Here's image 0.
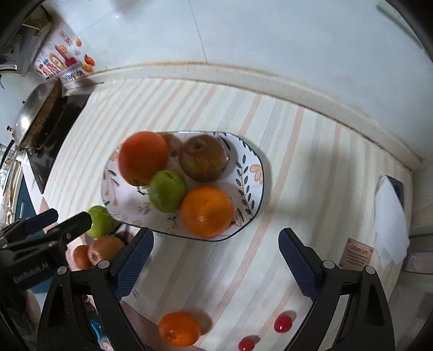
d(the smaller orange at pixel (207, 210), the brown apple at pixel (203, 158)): 6 cm
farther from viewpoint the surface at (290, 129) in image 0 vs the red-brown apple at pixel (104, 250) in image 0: The surface at (290, 129) in image 0
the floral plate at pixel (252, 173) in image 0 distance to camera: 23 cm
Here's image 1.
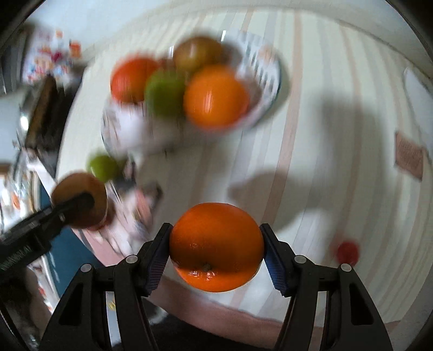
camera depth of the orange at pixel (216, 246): 9 cm
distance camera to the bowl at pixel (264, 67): 15 cm
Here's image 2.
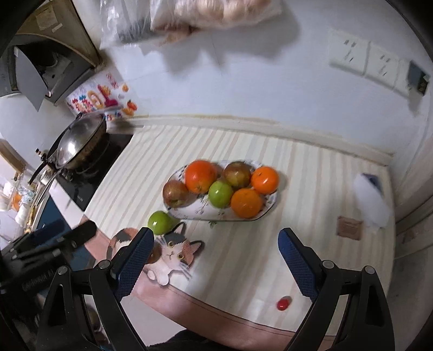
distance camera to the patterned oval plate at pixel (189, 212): 39 cm
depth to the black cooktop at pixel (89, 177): 59 cm
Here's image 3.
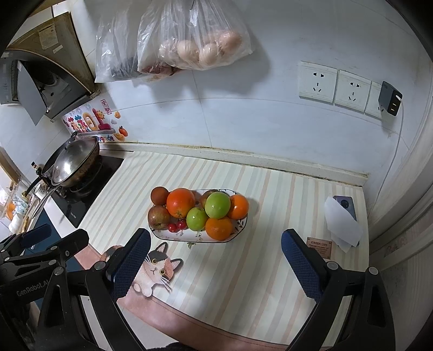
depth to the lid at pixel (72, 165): 50 cm
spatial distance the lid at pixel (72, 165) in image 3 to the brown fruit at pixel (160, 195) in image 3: 46 cm
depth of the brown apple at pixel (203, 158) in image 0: 20 cm
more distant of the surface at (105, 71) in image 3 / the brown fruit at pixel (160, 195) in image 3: The brown fruit at pixel (160, 195) in image 3
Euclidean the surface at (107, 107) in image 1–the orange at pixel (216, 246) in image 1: 37 cm
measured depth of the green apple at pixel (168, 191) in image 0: 20 cm
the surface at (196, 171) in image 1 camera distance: 20 cm
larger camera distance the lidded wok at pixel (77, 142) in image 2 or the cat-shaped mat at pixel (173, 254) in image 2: The lidded wok
